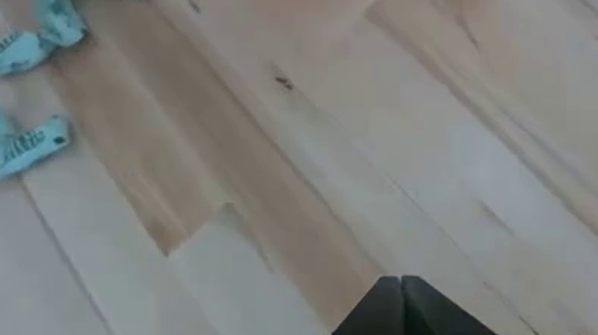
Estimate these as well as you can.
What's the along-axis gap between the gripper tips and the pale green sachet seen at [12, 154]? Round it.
about 0.17m
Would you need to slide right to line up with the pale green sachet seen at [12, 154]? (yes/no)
no
